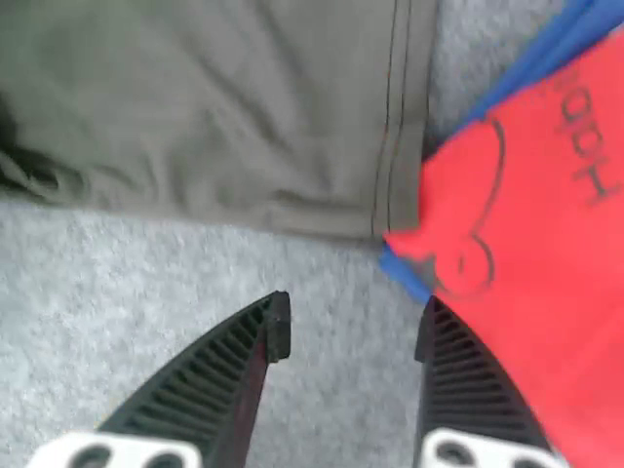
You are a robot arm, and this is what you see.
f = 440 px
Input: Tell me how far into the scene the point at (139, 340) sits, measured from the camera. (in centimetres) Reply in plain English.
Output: Seen from the camera, the point at (139, 340) lies at a depth of 24.1 centimetres.
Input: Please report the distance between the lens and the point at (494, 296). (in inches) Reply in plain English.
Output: Along the camera's viewing axis, the point at (494, 296) is 7.2 inches out.
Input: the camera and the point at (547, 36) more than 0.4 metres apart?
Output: No
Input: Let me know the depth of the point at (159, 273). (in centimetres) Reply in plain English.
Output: The point at (159, 273) lies at roughly 23.2 centimetres from the camera.
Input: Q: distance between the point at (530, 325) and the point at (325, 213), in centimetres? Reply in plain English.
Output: The distance separating the point at (530, 325) and the point at (325, 213) is roughly 10.0 centimetres.
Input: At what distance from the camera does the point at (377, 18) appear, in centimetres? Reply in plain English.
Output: In this image, the depth of the point at (377, 18) is roughly 20.4 centimetres.
